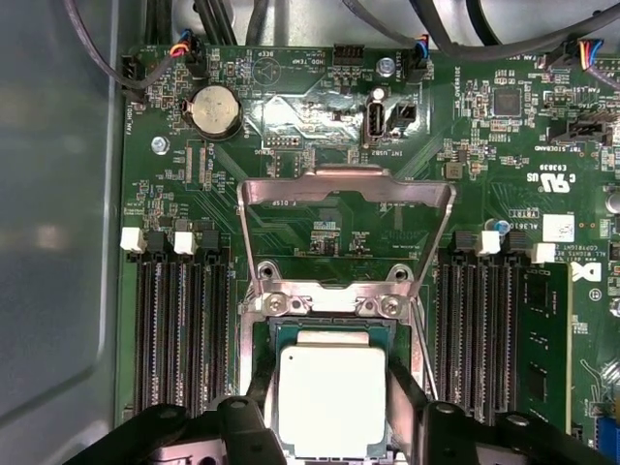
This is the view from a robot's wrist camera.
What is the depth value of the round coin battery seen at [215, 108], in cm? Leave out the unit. 15.8
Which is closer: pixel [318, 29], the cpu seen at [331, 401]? cpu seen at [331, 401]
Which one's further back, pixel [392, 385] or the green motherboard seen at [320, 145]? green motherboard seen at [320, 145]
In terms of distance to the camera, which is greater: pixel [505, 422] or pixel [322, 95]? pixel [322, 95]
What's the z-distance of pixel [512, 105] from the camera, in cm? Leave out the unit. 16.3
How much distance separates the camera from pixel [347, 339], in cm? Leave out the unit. 15.6
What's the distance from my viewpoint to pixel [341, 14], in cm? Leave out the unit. 17.9
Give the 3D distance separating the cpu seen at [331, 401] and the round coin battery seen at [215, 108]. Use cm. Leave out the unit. 12.7
